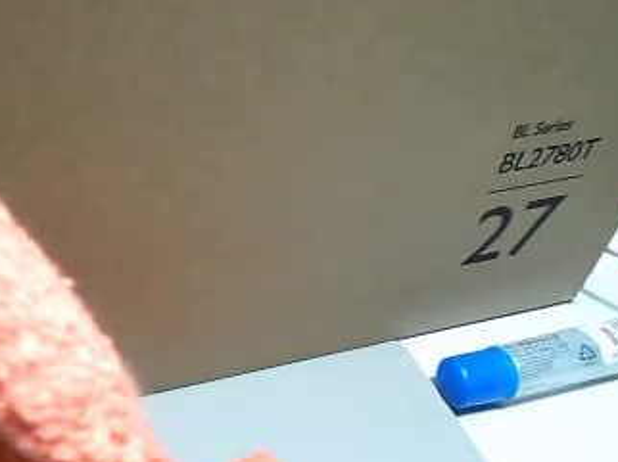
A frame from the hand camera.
Estimate the camera's range to the surface at (242, 110). Measure in centimeters. Just the number.

22.2

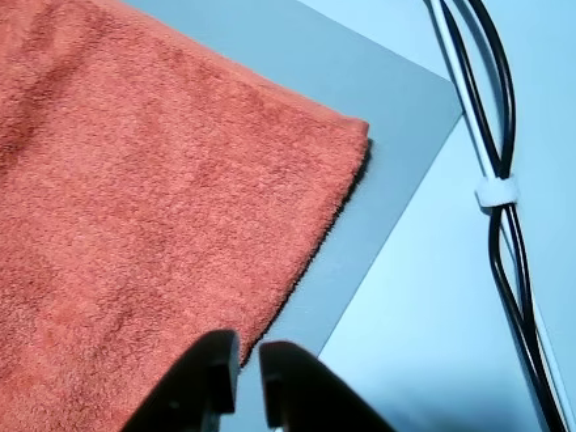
Estimate the camera's range to the surface at (444, 16). Measure in centimeters. Just the number.

21.3

